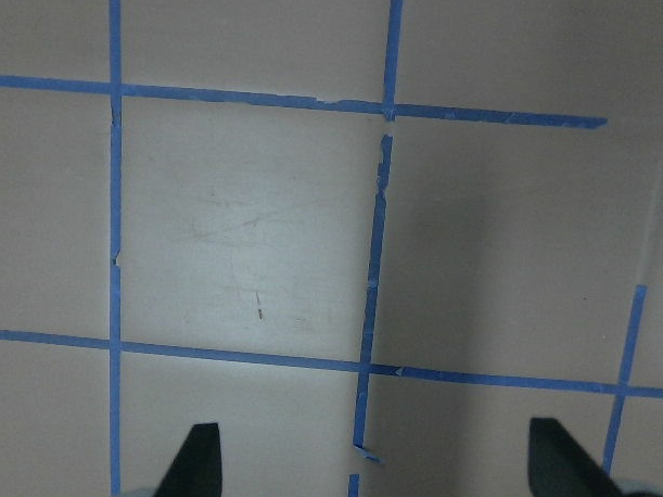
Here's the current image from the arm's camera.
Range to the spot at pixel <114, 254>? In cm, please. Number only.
46.7
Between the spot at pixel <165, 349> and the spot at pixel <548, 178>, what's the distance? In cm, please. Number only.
38.4
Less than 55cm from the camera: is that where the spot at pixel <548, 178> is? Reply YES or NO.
YES.
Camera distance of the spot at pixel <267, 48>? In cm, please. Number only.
42.8
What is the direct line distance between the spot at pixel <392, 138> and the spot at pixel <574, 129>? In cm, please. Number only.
15.5
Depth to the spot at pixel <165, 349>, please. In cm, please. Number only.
48.1
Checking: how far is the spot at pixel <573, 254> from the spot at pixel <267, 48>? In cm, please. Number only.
32.3
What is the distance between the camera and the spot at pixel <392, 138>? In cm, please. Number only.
43.7
